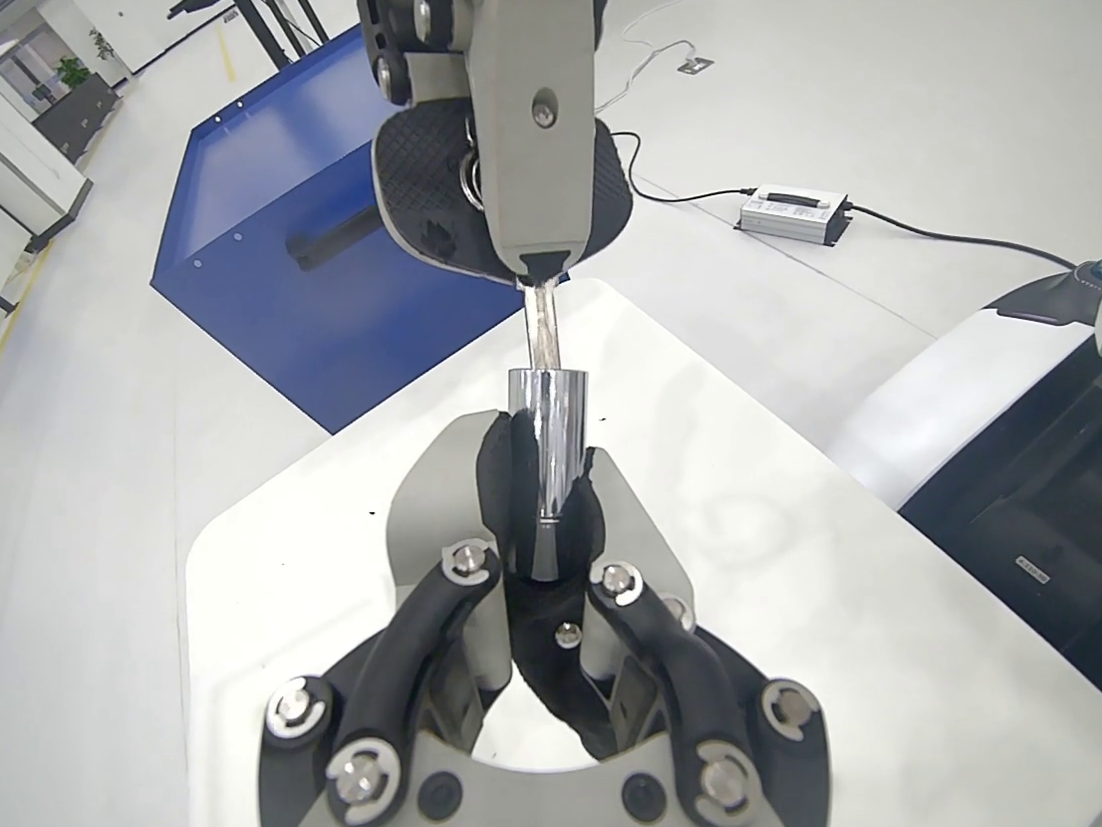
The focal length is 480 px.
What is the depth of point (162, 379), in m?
2.067
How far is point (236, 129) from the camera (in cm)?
79.2
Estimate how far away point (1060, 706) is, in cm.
24.8
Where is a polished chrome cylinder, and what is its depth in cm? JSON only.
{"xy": [548, 399], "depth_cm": 10.9}
